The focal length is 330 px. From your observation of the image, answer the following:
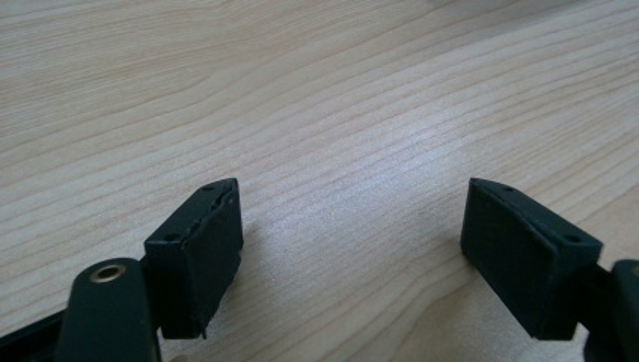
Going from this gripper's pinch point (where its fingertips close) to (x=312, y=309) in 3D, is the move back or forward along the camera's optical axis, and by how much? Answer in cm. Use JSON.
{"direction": "back", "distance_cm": 1.8}

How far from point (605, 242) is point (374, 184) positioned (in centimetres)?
7.6

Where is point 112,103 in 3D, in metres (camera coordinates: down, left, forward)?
(-0.033, 0.087, 0.136)

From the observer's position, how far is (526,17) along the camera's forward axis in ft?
0.529

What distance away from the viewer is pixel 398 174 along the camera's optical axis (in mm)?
118

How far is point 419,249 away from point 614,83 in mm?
118

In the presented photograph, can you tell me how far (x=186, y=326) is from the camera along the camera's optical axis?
0.068 meters

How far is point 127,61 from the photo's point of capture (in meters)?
0.148

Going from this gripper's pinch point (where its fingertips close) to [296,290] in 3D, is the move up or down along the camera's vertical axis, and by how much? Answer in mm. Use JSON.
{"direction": "down", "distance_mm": 25}

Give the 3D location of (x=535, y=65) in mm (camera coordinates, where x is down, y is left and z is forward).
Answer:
(-51, -96, 144)

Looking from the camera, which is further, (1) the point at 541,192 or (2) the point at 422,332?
(1) the point at 541,192

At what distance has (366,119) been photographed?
0.427 feet

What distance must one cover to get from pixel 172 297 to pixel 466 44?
0.515 ft

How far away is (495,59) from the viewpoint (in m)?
0.146

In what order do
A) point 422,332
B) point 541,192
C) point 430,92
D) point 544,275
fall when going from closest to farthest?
point 544,275 < point 422,332 < point 541,192 < point 430,92

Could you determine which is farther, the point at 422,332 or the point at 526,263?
the point at 422,332

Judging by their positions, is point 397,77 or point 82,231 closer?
point 82,231

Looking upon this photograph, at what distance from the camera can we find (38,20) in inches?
6.43

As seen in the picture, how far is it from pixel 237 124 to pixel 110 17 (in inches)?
3.97

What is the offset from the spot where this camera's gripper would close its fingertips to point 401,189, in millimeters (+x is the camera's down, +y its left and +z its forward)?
(-5, -19, 2)

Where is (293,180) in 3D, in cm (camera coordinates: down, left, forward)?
(0.0, 0.9, 11.7)

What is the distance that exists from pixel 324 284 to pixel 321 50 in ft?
0.343

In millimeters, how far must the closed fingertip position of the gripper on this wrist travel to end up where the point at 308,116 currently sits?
40

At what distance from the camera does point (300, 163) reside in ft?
0.395

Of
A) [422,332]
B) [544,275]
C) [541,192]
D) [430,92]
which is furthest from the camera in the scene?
[430,92]

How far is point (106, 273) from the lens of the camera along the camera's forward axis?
0.212ft

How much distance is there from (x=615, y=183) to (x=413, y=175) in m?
0.072
